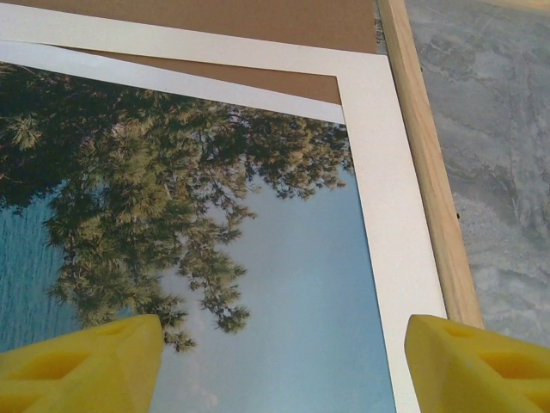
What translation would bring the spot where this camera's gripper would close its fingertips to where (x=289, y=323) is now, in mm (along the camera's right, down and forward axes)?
(4, 30, 96)

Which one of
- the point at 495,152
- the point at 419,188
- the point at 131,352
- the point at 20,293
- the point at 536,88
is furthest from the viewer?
the point at 536,88

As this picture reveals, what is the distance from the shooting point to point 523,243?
0.262 m

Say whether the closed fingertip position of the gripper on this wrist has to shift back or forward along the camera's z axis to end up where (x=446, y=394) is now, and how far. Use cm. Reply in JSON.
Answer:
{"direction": "back", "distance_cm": 2.1}

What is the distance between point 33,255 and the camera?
16.3 centimetres

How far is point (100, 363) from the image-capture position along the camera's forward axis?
6.5 cm

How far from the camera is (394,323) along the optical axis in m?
0.208

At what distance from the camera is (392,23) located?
29.1cm

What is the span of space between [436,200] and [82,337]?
23.8 centimetres

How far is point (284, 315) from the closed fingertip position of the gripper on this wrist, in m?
0.100

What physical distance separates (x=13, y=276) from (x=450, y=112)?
0.317m

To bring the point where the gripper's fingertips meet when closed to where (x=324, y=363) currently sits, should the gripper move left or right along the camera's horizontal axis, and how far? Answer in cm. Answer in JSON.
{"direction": "right", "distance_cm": 2.4}

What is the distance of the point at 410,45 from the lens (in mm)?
288

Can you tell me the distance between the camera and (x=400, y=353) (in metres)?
0.204

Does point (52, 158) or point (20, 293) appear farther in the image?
point (52, 158)

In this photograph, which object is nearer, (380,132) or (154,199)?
(154,199)

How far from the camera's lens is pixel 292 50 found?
0.249m

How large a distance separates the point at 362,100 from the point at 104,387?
24.2cm

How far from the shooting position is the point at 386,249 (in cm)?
22.2

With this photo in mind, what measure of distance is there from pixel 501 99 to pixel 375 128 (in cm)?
14.9

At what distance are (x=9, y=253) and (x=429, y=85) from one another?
12.22 inches

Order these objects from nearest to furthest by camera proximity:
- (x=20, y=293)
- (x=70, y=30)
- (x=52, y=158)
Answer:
(x=20, y=293)
(x=52, y=158)
(x=70, y=30)

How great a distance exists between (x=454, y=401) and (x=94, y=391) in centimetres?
7.1

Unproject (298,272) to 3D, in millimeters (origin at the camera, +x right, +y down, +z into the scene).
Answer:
(11, 39, 200)

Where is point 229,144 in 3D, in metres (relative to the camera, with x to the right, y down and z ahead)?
(-0.031, -0.039, 0.211)

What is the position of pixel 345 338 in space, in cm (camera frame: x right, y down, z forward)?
(3.8, 7.7, 19.6)

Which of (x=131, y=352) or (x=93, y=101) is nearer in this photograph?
(x=131, y=352)
